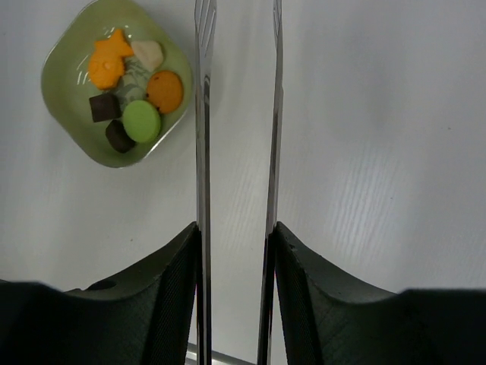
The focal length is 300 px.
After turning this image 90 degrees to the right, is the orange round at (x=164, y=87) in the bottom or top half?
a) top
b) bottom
a
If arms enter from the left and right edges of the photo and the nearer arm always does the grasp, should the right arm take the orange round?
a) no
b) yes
a
